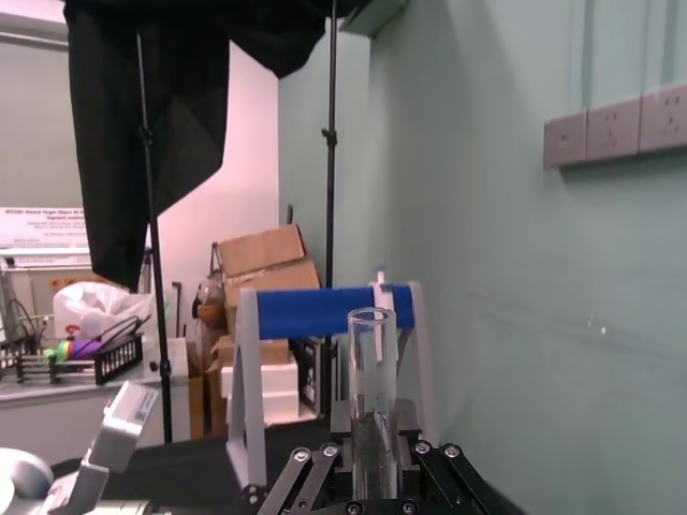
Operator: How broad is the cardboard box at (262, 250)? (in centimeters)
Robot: 15.4 centimetres
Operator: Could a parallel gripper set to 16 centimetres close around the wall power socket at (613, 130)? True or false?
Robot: True
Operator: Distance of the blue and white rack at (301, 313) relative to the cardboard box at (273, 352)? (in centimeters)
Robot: 123.2 centimetres
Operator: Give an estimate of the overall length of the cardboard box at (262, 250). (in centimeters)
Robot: 33.7 centimetres
